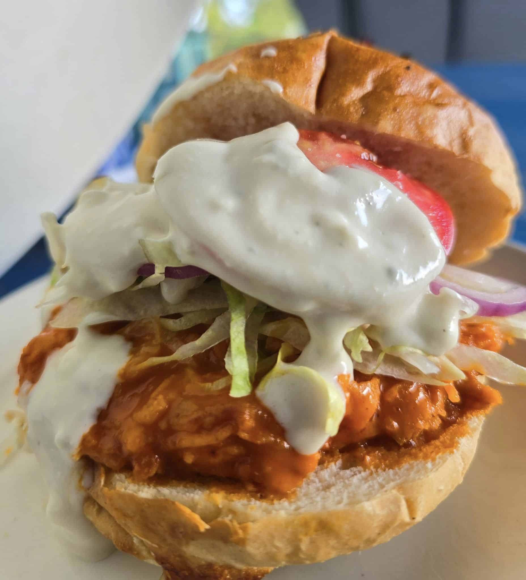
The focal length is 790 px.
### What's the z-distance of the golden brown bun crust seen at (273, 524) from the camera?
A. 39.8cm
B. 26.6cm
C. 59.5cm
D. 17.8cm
D

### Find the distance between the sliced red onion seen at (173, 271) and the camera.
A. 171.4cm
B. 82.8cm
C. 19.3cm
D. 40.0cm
C

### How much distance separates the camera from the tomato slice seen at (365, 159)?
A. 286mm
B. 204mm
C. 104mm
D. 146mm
B

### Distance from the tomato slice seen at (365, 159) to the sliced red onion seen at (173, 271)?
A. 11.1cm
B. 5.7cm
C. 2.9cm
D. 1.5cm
B

